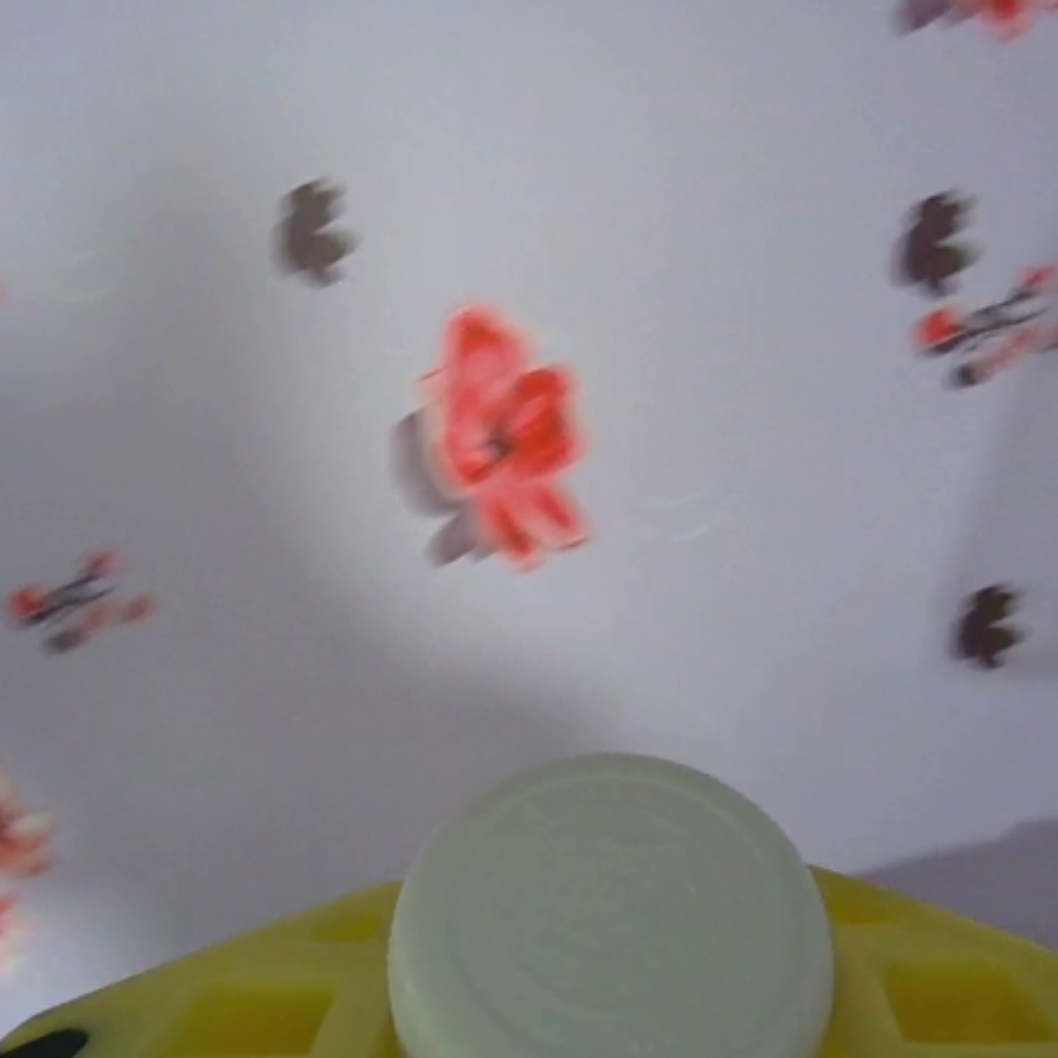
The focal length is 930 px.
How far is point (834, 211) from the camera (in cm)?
39.3
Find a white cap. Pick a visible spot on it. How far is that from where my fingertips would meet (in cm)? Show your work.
Where the fingertips would meet: pixel (599, 920), depth ~ 9.3 cm
White cap: pixel (610, 937), depth ~ 6.2 cm
Ahead = object depth - fingertip depth = 6.2 - 9.3 = -3.1 cm
Right of the fingertips ~ 0.0 cm
Down from the fingertips ~ -1.1 cm
Straight-line distance = sqrt(ahead**2 + right**2 + down**2) = sqrt((-3.1)**2 + 0.0**2 + (-1.1)**2) = 3.3 cm
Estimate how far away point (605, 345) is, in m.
0.41
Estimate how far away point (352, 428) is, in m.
0.43
